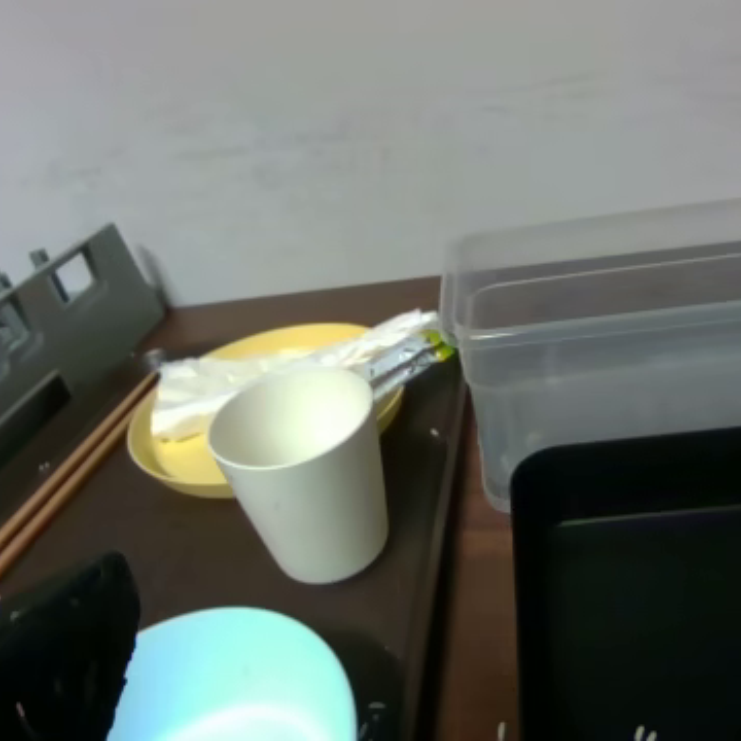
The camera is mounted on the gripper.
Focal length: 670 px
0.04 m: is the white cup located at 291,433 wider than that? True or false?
true
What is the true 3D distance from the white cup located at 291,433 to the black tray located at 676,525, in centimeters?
About 19.1 cm, straight-line.
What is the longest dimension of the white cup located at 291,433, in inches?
My estimate is 3.9 in.
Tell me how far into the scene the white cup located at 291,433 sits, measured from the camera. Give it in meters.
Maybe 0.330 m.
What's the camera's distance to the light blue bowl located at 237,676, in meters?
Roughly 0.253 m from the viewpoint.
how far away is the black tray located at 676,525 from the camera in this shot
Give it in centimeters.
Close to 31.7 cm.
